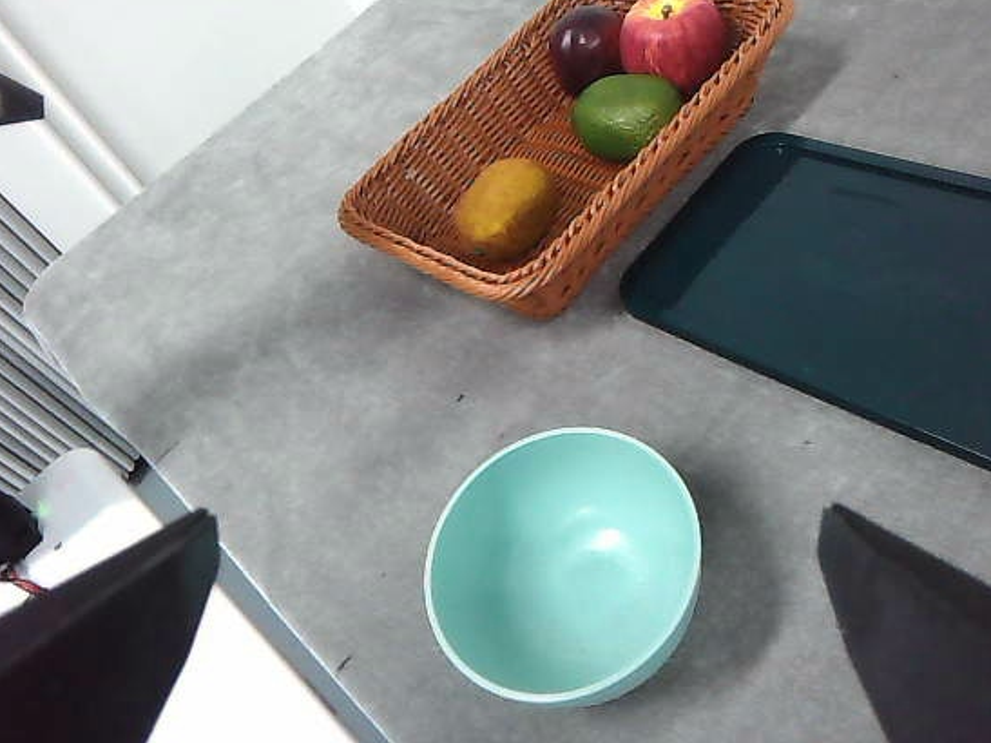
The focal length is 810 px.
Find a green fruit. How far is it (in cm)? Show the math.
Location: (625, 115)
Edges: (585, 147), (656, 76)
Size in the image = sqrt((656 - 585)**2 + (147 - 76)**2) = 100 px
Physical size ~ 6.2 cm
Distance from the camera = focal length * physical size / size in the image = 810 * 6.2 / 100 = 50.2 cm
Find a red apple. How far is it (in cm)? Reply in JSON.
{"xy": [674, 33], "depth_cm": 51.8}
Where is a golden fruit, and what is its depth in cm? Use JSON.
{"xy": [504, 209], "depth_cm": 50.4}
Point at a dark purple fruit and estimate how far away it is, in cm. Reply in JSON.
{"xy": [584, 46], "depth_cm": 55.7}
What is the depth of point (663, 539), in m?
0.365
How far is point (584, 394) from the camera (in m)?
0.456
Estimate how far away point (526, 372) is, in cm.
48.0
